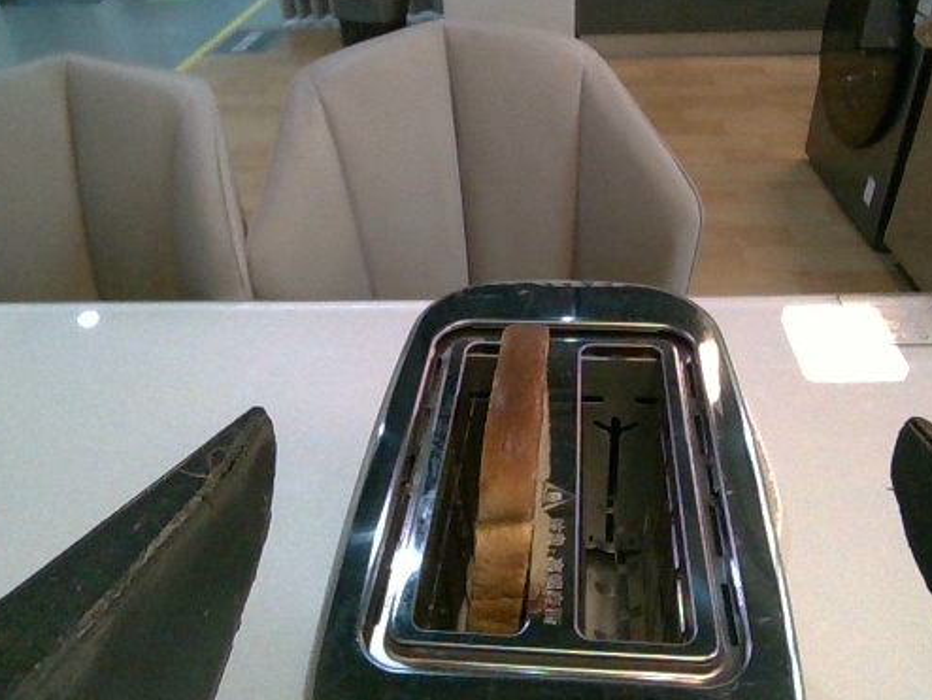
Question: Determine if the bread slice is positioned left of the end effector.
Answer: yes

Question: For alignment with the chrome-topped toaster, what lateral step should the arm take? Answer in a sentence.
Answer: It comes to 2.7 inches to the right.

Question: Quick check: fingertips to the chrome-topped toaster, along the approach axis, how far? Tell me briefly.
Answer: 3.6 inches in the pointing direction.

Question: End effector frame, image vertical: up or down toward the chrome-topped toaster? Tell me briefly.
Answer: Down, in its own frame.

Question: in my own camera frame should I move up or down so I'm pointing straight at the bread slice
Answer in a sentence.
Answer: Go down.

